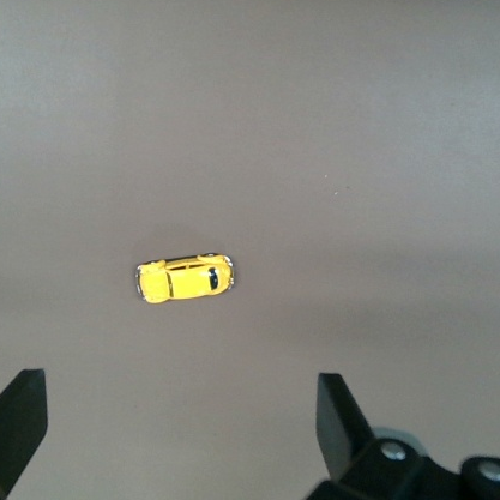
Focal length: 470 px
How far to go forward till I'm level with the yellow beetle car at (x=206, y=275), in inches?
13.9 in or so.
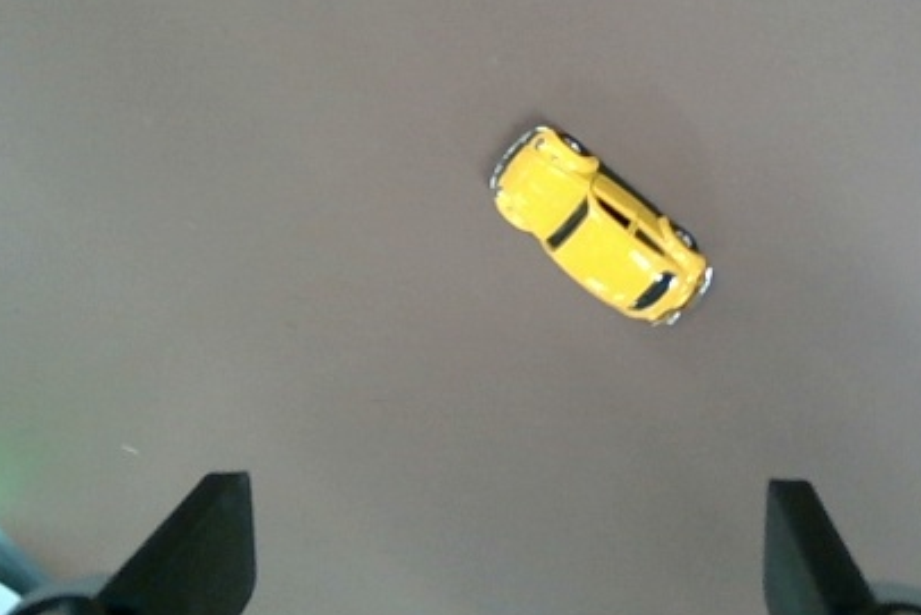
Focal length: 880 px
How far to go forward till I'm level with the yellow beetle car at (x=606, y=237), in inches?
8.9 in or so.
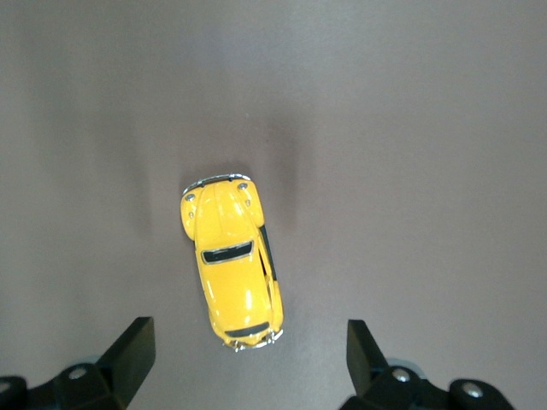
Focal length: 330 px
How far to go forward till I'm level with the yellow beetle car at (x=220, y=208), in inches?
1.0 in or so.
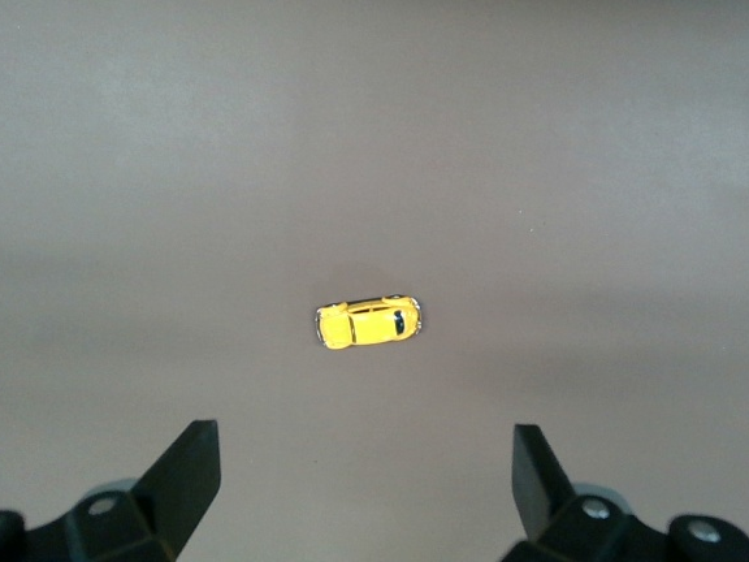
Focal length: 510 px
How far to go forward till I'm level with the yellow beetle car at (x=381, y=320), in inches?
13.9 in or so.
